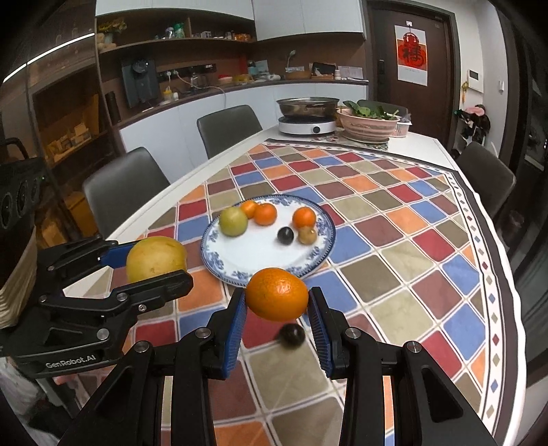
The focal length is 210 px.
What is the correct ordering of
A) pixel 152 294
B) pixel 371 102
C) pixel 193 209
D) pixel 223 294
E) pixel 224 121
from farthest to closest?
1. pixel 371 102
2. pixel 224 121
3. pixel 193 209
4. pixel 223 294
5. pixel 152 294

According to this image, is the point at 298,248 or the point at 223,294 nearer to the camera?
the point at 223,294

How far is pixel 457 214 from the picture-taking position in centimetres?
34.0

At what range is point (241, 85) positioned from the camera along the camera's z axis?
133.7cm

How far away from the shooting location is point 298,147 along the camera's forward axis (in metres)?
0.676

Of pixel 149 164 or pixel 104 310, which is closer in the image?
pixel 104 310

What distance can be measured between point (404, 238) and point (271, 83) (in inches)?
78.15

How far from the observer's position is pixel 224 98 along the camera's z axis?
122.1 centimetres

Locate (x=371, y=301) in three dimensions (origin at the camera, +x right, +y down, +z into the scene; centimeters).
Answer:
(11.9, 8.1, 23.9)

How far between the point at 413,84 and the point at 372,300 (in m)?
2.350

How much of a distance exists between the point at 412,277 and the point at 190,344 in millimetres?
291

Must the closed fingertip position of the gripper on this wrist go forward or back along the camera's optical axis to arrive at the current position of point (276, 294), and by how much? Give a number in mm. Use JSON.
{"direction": "back", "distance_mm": 24}

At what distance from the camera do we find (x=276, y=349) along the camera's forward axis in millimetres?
209

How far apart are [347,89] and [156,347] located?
202.8 cm

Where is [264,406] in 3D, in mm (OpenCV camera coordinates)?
(-13, 169, 160)

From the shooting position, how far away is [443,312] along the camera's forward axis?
0.665 ft

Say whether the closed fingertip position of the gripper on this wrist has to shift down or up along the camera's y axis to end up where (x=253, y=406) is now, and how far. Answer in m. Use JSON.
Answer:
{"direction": "down", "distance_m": 0.134}

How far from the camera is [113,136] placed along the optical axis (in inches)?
28.99

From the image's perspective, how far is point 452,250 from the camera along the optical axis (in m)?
0.274

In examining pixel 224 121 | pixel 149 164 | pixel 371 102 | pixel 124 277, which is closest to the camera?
pixel 124 277

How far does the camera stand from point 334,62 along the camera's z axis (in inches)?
58.54

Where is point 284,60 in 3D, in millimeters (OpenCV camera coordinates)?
(79, -1840, 1648)

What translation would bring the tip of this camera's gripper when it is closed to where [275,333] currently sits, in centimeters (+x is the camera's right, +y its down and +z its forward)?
(-0.3, 7.4, 9.5)

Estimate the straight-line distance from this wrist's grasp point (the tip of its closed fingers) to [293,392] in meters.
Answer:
0.127

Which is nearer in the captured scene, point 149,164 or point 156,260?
point 156,260

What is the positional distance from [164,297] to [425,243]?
1.213ft

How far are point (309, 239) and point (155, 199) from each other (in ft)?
1.482
